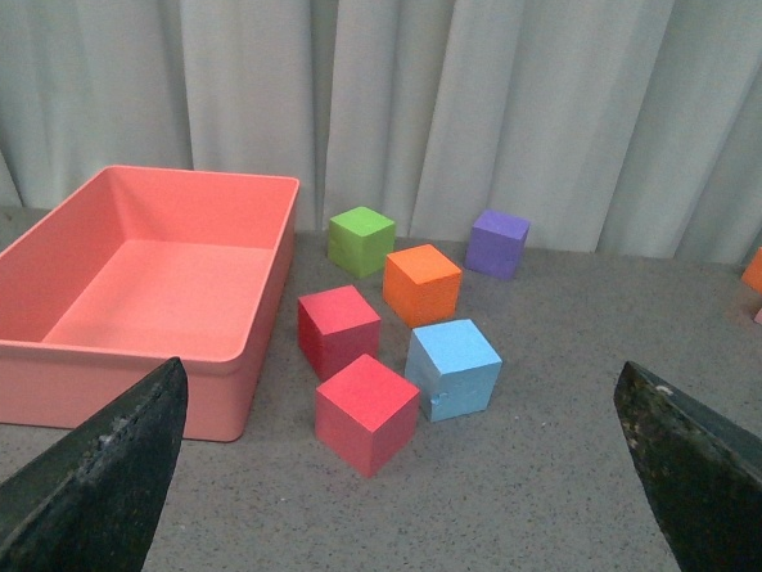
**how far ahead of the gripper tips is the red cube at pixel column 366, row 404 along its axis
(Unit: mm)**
210 mm

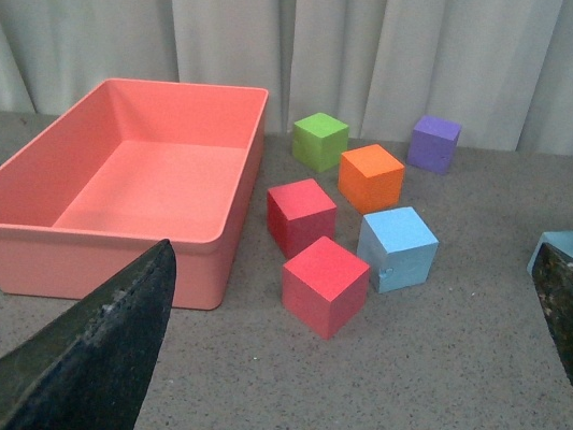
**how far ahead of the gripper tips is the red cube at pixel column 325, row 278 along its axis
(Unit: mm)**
209 mm

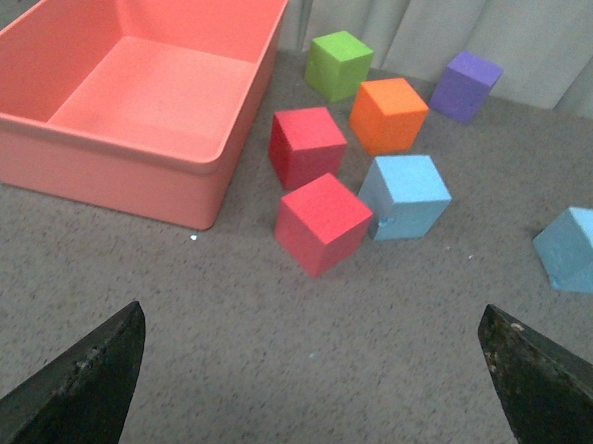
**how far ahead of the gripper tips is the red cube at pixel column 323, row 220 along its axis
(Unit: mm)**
222 mm

